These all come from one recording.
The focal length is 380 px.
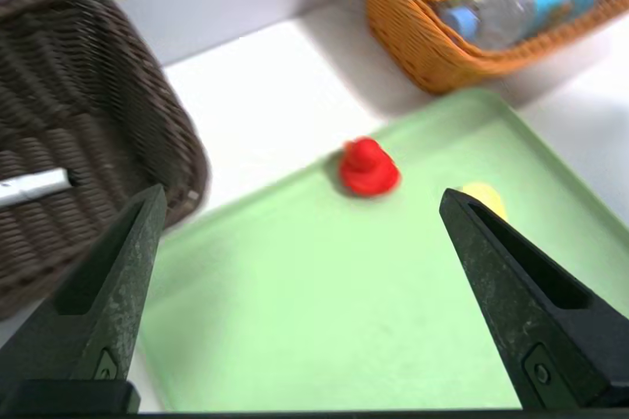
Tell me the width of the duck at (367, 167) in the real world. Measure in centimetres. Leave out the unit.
4.5

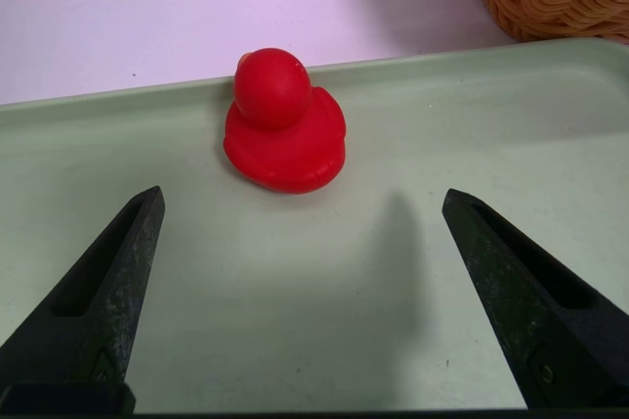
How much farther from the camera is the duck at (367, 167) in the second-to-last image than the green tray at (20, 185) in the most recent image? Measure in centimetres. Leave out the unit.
14.3

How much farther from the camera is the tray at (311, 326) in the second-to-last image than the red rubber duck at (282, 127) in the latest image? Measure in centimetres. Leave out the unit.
14.5

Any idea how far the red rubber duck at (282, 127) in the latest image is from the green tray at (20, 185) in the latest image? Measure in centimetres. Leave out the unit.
11.5

